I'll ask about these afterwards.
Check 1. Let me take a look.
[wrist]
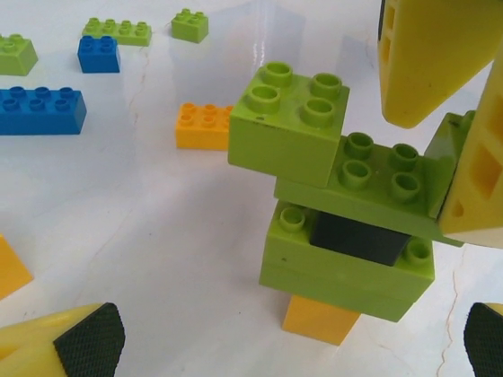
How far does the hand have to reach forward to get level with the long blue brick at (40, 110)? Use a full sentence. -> Projected onto the approach axis, the distance from the fingertips to the long blue brick at (40, 110) comes to 0.18 m.
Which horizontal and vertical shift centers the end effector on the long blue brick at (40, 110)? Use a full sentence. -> For the TCP to aim directly at the long blue brick at (40, 110), the required in-plane correction is 0.18 m left and 0.02 m up.
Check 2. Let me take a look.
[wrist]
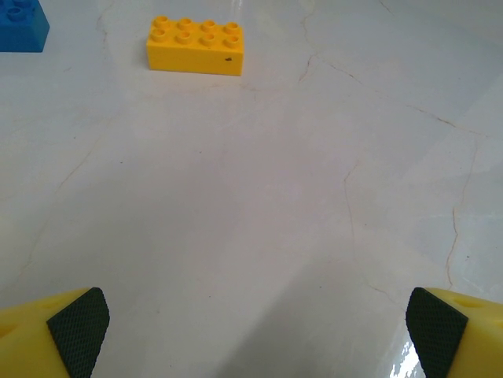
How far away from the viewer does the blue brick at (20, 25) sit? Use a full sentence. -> The blue brick at (20, 25) has a depth from the camera of 0.19 m.
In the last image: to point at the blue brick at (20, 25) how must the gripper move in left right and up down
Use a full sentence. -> The sideways and vertical offset from the gripper's axis to the blue brick at (20, 25) is 0.15 m left and 0.08 m up.
